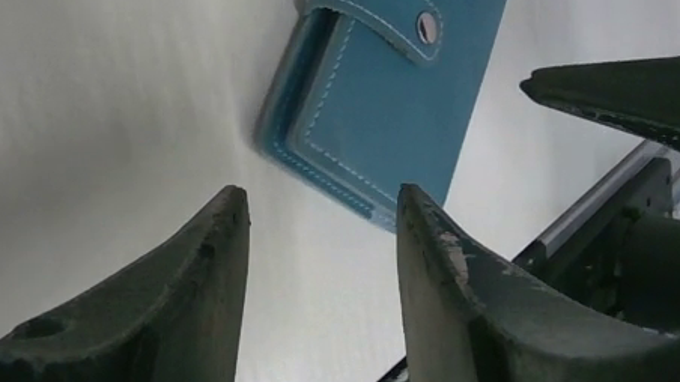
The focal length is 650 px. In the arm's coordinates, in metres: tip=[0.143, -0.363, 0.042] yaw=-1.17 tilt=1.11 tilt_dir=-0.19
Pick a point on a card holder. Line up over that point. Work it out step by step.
Card holder: at (378, 80)
Spot straight below the gripper: (224, 188)
Gap right in the picture: about 0.040 m
Gap up in the picture: about 0.029 m
Picture right, in the arm's axes = (cos(yaw), sin(yaw)) = (cos(-1.17), sin(-1.17)) = (0.390, -0.921)
Picture up, in the arm's axes = (-sin(yaw), cos(yaw)) = (0.921, 0.390)
Move = gap right * picture right + gap up * picture up = 0.040 * (0.390, -0.921) + 0.029 * (0.921, 0.390) = (0.042, -0.026) m
New position = tip + move = (0.143, -0.363) + (0.042, -0.026) = (0.185, -0.389) m
Distance to move = sqrt(0.042^2 + (-0.026)^2) = 0.049 m
Lined up before the move (within 0.02 m)? 0.049 >= 0.02, so no
